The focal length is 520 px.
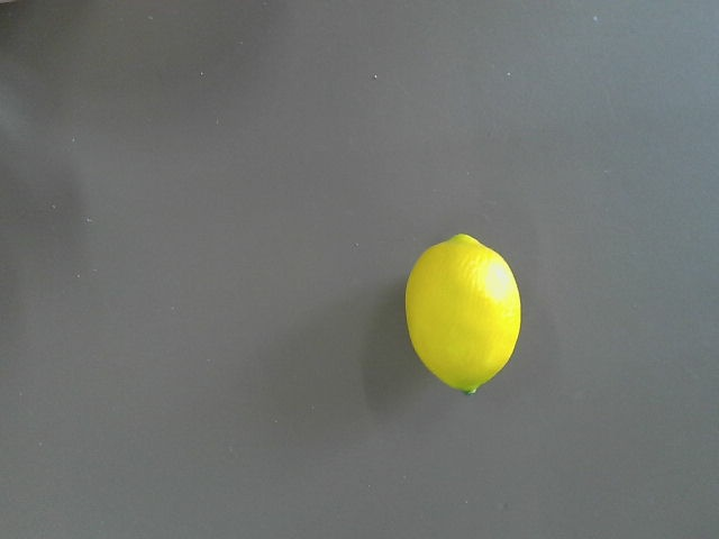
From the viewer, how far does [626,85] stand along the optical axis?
0.352 meters

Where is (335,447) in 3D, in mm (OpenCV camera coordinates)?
(-16, 110, 330)

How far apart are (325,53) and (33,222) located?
21.4 cm

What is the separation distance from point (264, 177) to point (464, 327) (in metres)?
0.159

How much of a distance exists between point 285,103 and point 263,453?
0.732 feet

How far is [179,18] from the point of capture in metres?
0.337

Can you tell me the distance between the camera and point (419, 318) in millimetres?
281

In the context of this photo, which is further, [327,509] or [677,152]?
[677,152]

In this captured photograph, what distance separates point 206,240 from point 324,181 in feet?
0.276

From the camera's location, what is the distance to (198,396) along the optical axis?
0.327 m

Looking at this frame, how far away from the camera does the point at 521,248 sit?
0.343 metres

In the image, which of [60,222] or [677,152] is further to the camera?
[677,152]

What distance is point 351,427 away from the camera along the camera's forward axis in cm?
33.1

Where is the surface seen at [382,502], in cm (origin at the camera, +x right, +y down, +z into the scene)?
(1.4, 14.5, 33.0)

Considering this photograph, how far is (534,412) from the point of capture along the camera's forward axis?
338mm

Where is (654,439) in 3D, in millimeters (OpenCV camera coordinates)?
(193, 110, 342)

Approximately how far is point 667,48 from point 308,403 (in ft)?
1.112

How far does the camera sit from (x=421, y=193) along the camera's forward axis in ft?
1.118

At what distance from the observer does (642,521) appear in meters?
0.339

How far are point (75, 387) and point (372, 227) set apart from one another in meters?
0.210
